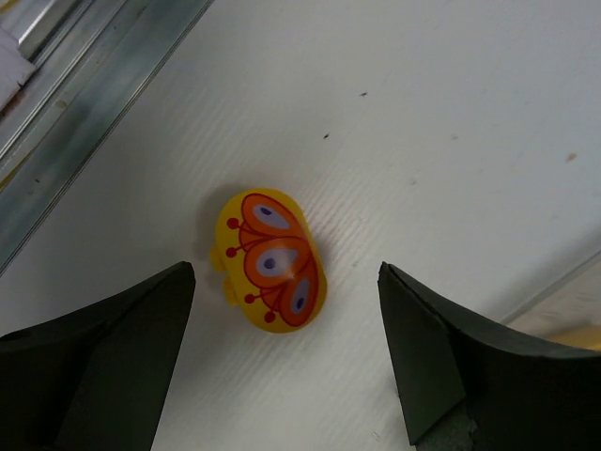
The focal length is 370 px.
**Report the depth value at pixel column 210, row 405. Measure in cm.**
That's 18.4 centimeters.

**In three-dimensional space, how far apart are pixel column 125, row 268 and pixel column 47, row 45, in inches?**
About 4.0 inches, straight-line.

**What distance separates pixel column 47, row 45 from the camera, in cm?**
I'd say 15.8 centimeters.

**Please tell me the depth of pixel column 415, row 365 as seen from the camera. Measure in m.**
That's 0.104 meters.

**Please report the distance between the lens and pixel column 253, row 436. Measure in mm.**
The camera is 190 millimeters from pixel column 253, row 436.

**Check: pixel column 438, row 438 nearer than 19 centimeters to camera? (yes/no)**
Yes.

